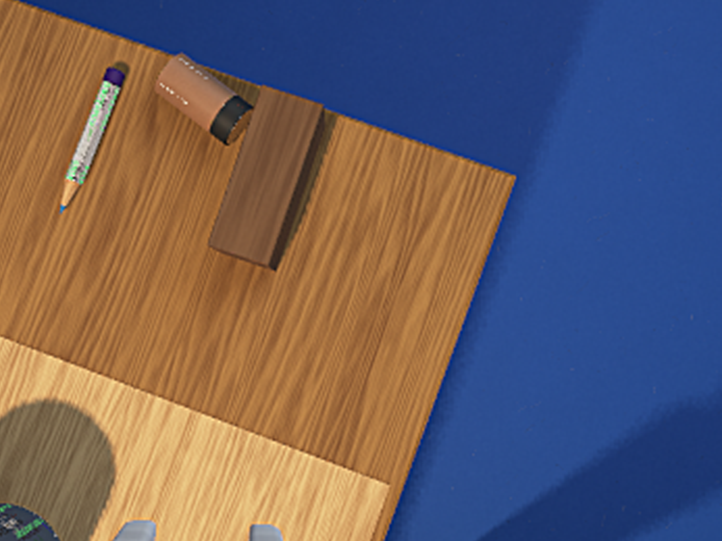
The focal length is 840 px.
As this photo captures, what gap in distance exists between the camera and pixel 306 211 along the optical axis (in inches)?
18.58

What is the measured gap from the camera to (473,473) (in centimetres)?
130.2

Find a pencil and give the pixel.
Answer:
(92, 134)

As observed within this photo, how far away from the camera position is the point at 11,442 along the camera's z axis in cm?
46.0

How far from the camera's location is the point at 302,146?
42.4 cm

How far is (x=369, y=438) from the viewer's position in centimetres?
46.5

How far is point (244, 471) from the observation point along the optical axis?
46.2 cm

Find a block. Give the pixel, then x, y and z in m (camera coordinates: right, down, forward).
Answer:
[269,177], at (-0.046, -0.047, 0.423)

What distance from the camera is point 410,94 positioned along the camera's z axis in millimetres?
1336

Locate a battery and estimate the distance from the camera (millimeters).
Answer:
(204, 98), 448 millimeters

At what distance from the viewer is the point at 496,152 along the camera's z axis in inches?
52.50
